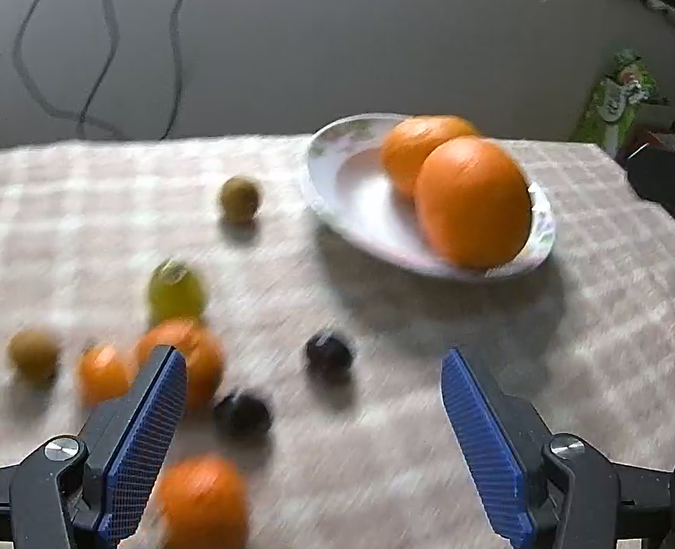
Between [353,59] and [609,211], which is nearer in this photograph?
[609,211]

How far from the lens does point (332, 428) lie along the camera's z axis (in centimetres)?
21.3

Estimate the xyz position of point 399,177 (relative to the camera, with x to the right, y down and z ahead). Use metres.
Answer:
(0.041, -0.064, 0.313)

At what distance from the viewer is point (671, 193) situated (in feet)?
0.41

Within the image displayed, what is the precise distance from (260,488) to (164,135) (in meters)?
0.58

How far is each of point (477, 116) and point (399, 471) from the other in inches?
29.28

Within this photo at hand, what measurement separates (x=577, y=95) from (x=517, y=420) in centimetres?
96.8

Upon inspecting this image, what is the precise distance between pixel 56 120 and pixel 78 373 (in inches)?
19.39

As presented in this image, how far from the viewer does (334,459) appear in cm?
20.1

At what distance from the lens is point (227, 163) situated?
34.5 centimetres

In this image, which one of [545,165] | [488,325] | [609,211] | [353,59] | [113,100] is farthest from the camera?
[353,59]

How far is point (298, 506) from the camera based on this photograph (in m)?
0.18

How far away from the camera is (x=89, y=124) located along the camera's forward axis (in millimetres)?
557

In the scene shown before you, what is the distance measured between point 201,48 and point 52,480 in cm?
60.8

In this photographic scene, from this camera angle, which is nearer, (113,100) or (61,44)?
(61,44)

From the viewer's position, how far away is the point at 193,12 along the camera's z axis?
1.698ft

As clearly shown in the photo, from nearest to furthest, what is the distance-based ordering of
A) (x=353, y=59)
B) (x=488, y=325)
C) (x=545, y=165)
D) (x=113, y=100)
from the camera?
1. (x=488, y=325)
2. (x=545, y=165)
3. (x=113, y=100)
4. (x=353, y=59)

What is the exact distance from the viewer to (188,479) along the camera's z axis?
0.15m

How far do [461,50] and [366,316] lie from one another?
1.964 ft

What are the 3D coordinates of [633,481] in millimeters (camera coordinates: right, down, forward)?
(55, 40, 72)

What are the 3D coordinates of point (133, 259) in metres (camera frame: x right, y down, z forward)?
(-0.118, -0.007, 0.261)

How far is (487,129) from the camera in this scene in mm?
839

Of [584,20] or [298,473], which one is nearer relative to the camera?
[298,473]
